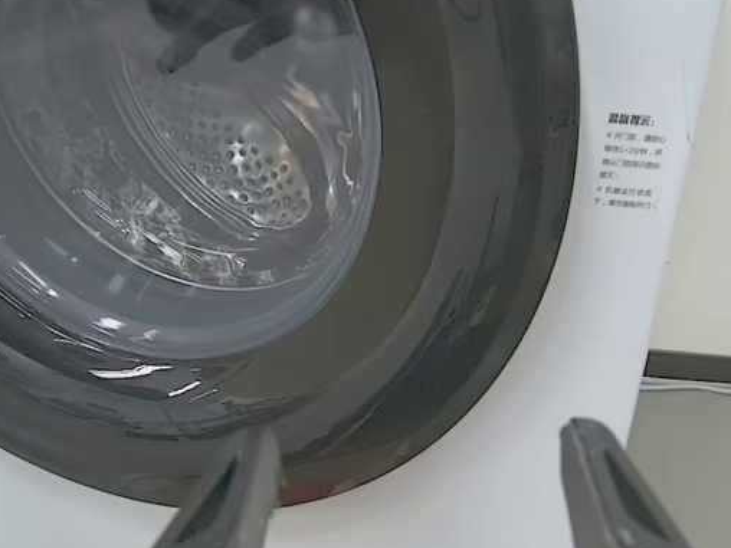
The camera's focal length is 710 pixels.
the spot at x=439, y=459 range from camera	474 millimeters.
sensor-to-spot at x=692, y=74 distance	332 millimeters.
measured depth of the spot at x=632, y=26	324 millimeters.
